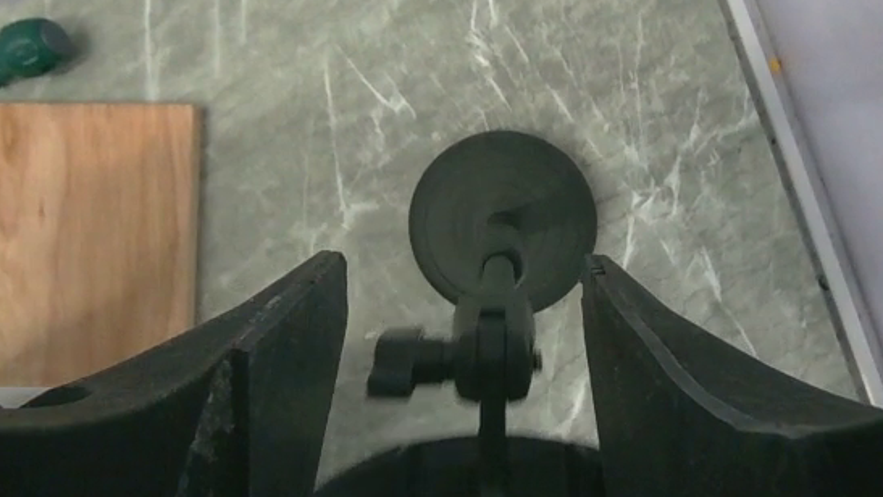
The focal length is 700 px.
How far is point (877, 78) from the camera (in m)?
0.360
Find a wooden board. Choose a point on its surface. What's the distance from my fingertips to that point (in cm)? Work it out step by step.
Where the fingertips would meet: at (460, 265), depth ≈ 14.9 cm
Wooden board: at (20, 205), depth ≈ 42.3 cm
Forward = object depth - fingertip depth = 42.3 - 14.9 = 27.4 cm
Right of the fingertips ≈ -27.9 cm
Down from the fingertips ≈ -0.2 cm
Straight-line distance = √(forward² + right² + down²) = √(27.4² + (-27.9)² + (-0.2)²) = 39.1 cm
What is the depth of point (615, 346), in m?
0.107
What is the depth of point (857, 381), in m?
0.416
